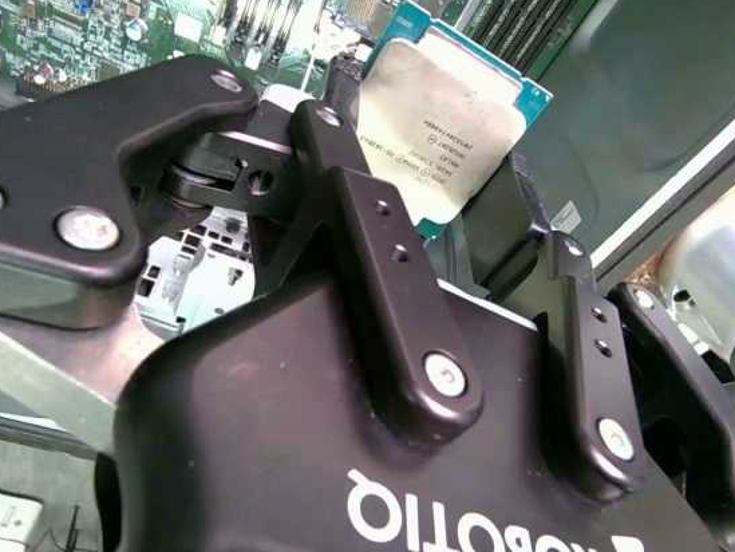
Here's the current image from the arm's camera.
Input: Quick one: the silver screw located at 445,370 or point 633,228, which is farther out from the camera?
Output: Looks like point 633,228.
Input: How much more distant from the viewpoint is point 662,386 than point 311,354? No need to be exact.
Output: Point 662,386 is 32 millimetres farther back.
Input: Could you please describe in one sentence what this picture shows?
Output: A black robotic gripper is seen up close with a computer processor at its fingers, above green circuit boards and other computer hardware.
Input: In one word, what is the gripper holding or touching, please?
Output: Processor
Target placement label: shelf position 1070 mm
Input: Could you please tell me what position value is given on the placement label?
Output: The placement label gives a position of 1070 mm.
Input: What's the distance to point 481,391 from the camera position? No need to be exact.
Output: It's about 62 millimetres away.
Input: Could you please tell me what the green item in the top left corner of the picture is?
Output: It is a green circuit board covered with small electronic components.
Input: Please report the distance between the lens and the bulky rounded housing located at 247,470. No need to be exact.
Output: 49 millimetres or so.
